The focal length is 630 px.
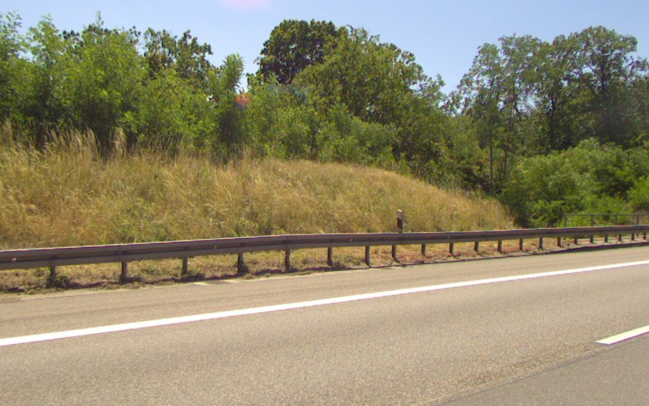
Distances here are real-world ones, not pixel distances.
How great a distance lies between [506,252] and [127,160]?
11.7 metres

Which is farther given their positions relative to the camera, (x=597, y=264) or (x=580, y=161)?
(x=580, y=161)

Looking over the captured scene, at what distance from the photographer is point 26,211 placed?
1201cm

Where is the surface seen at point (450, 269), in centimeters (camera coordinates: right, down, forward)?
(285, 148, 1507)

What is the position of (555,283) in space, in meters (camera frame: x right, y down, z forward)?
(4.27, 1.46, 12.50)

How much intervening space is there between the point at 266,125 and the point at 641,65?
6166 cm

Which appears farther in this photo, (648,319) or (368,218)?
(368,218)

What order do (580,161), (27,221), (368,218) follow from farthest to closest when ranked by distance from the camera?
1. (580,161)
2. (368,218)
3. (27,221)

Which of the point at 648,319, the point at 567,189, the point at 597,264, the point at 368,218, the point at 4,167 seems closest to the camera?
the point at 648,319

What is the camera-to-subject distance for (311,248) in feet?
53.7

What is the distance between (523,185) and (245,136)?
30989mm

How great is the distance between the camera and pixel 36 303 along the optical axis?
870 centimetres

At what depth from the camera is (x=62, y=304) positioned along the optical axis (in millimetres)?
8612

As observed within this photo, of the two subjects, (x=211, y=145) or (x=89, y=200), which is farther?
(x=211, y=145)

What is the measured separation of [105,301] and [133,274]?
2.06 meters

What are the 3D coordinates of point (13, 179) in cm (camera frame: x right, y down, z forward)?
(-671, -49, 1277)

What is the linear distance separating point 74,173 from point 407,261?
866cm

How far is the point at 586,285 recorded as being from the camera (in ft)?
40.5

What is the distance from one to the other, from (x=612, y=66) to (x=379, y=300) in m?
70.7

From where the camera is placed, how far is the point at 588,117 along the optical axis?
8273cm

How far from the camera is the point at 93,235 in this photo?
1248 cm

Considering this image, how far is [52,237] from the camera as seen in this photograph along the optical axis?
11977mm

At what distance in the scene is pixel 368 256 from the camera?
52.1 ft
